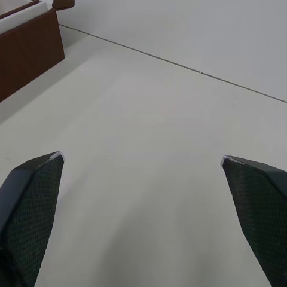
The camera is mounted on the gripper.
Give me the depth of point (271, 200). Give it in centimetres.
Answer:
About 7.3 centimetres
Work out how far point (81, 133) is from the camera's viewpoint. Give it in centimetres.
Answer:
About 17.9 centimetres
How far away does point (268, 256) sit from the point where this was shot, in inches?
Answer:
About 2.9 inches
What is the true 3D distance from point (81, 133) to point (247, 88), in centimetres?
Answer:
About 15.6 centimetres
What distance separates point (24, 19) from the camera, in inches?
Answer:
About 7.5 inches
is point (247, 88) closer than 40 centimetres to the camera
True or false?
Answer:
True
